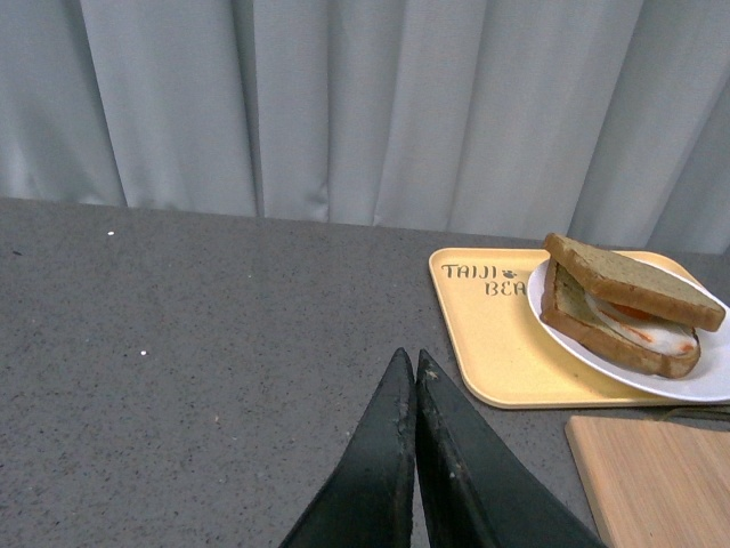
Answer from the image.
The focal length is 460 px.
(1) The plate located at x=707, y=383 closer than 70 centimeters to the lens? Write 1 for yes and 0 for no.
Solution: 1
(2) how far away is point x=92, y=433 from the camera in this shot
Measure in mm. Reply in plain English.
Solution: The z-distance from the camera to point x=92, y=433 is 327 millimeters.
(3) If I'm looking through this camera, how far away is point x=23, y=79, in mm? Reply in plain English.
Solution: From the viewpoint of this photo, point x=23, y=79 is 505 millimeters away.
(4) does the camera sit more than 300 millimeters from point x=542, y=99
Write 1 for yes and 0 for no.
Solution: 1
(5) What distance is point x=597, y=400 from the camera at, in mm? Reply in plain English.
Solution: Point x=597, y=400 lies at roughly 374 millimeters from the camera.
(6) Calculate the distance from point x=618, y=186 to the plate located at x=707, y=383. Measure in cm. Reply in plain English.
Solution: The segment joining point x=618, y=186 and the plate located at x=707, y=383 has a length of 27.8 centimeters.
